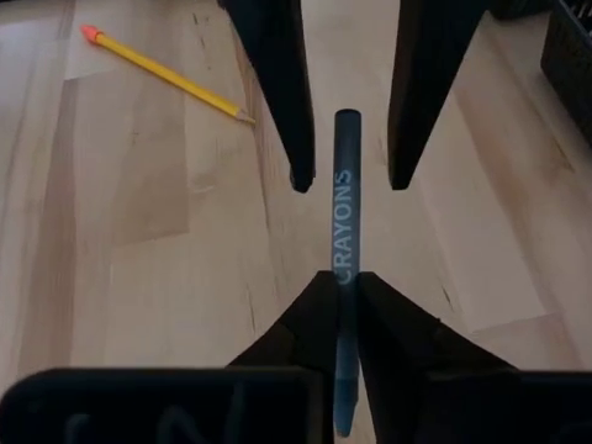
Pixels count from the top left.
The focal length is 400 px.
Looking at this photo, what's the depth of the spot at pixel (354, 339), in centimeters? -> roughly 9.9 centimeters
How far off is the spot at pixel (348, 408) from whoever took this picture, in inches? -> roughly 4.0 inches
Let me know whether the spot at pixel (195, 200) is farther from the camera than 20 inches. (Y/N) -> N
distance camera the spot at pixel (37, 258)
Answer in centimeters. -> roughly 24.2 centimeters
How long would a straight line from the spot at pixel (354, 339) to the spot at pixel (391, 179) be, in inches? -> roughly 1.7 inches
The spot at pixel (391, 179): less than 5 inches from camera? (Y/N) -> Y
